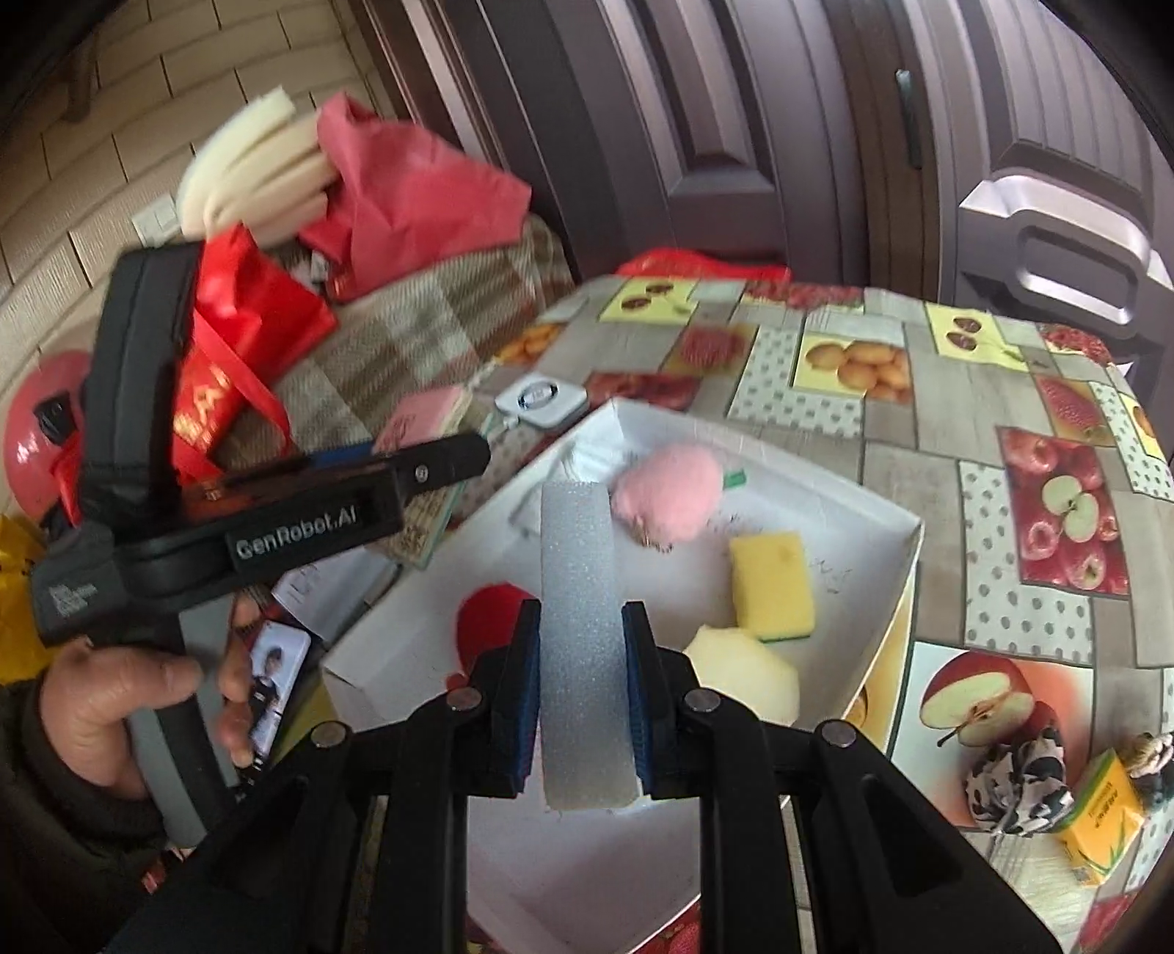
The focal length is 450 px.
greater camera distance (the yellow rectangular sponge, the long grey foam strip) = yellow rectangular sponge
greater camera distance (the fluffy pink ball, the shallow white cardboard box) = fluffy pink ball
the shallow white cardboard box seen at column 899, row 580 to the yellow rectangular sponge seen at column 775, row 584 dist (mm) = 73
